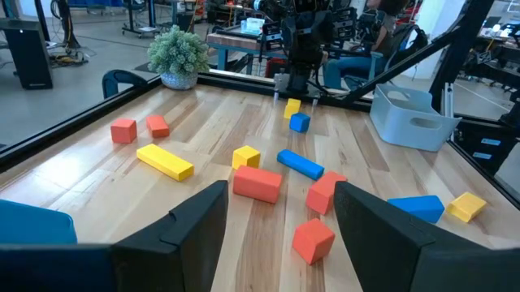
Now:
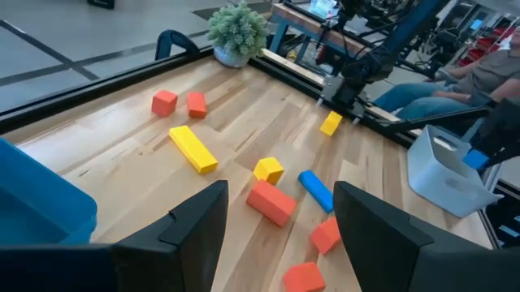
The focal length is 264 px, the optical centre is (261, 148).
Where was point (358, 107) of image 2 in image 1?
[312, 89]
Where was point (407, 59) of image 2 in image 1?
[343, 48]
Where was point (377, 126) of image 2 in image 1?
[335, 102]
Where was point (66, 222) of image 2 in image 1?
hidden
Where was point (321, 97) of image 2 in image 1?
[276, 91]
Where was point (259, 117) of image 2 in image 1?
[223, 121]
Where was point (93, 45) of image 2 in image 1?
[40, 125]
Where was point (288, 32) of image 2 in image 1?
[229, 58]
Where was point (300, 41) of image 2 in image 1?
[244, 64]
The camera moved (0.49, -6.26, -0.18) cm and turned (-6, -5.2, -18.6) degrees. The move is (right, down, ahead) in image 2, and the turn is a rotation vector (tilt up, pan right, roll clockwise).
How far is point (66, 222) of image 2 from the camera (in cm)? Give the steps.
Same point in image 1: hidden, so can't triangulate
Depth by eye ≈ 25.2 cm
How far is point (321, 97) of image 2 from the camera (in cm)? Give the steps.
Same point in image 1: (276, 91)
Lens distortion: small
Without the rotation = (276, 91) rotated by (6, 5.2, 18.6) degrees = (323, 73)
Disparity in y = 73 - 97 = -24 px
Pixels from centre = 73 - 148 = -75 px
Depth = (focal length · move down - pixels from centre · move ahead) / disparity = (264 · (-6.26) - (-75) · (-0.18)) / (-24) = (-1652.64 - 13.5) / (-24) = -1666.14 / (-24) = 69.4 cm
